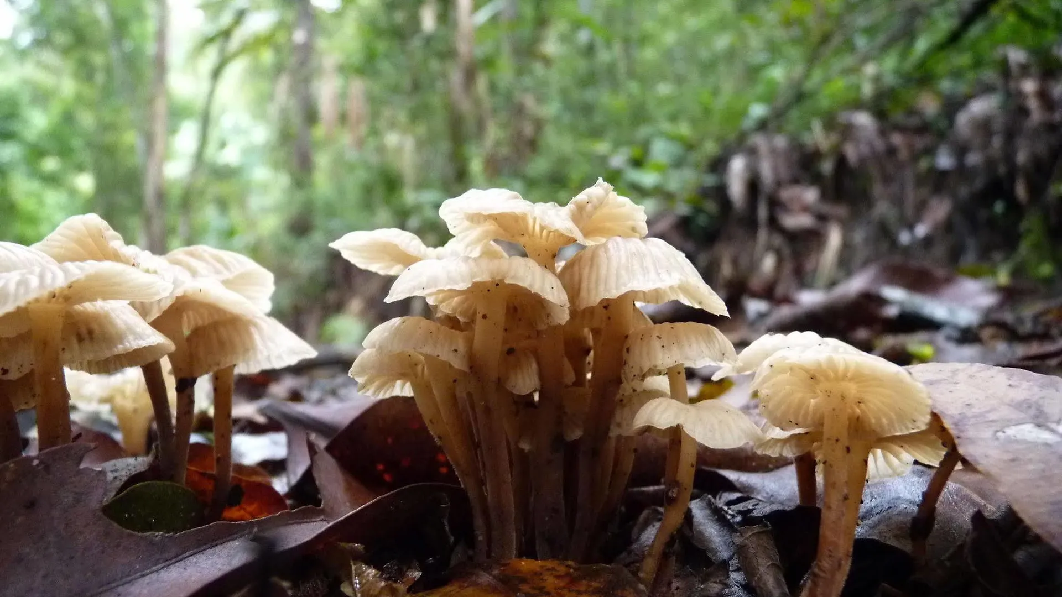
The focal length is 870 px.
Q1. need width of the slender mushroom stalk at (222, 439)
[millimetres] Return JSON.
A1. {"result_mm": 4}

Q2. How far does the mushroom at (616, 296) extend at its longest, in millimetres? Return JSON.
A2. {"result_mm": 56}

Q3. What's the grasp width for the mushroom at (616, 296), in millimetres? Return JSON.
A3. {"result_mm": 26}

